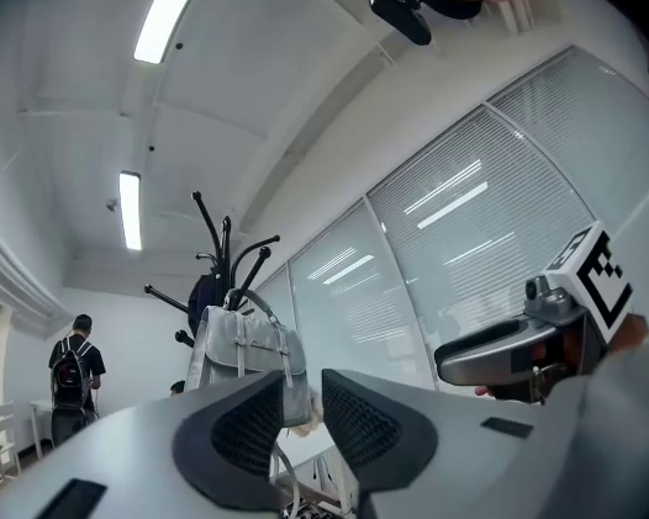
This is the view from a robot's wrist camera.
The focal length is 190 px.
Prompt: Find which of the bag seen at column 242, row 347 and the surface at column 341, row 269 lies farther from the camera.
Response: The surface at column 341, row 269.

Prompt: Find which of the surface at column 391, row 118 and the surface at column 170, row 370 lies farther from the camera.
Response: The surface at column 170, row 370.

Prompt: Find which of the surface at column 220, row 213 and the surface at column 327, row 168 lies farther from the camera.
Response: The surface at column 220, row 213.

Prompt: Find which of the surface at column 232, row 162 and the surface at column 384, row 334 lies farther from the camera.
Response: The surface at column 232, row 162.

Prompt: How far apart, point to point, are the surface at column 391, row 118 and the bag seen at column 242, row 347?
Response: Approx. 1.90m.

